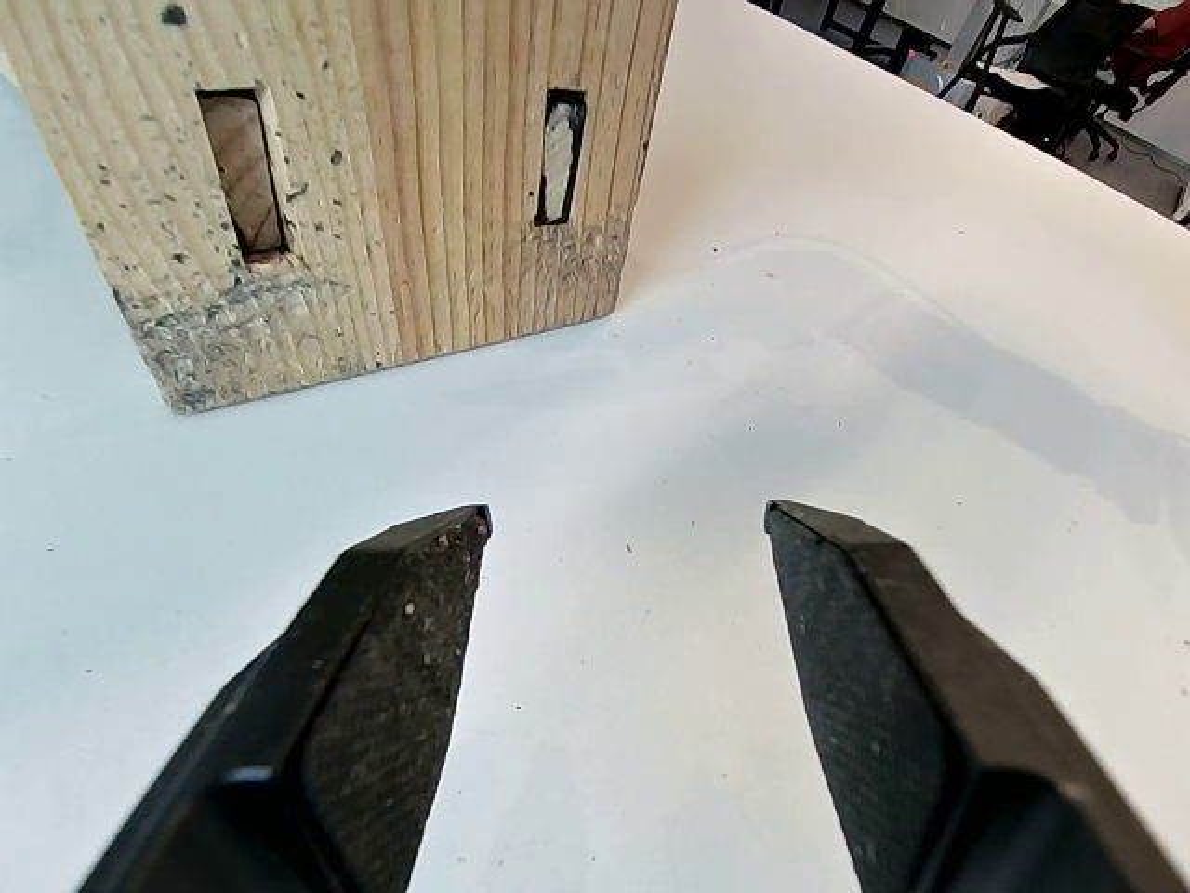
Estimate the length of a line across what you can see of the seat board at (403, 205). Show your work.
Actual size ≈ 17.3 cm
Opposite edges: (75, 205), (634, 205)
Size in the image = 634 - 75 = 559 px
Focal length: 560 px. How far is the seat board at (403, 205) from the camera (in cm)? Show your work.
Distance = focal length × actual size / size in the image = 560 × 17.3 / 559 = 17.3 cm
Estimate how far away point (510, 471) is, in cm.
19.5
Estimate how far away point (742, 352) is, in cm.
26.5
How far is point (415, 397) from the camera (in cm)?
20.9
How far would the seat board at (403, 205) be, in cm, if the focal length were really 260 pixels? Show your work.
Distance = focal length × actual size / size in the image = 260 × 17.3 / 559 = 8.0 cm
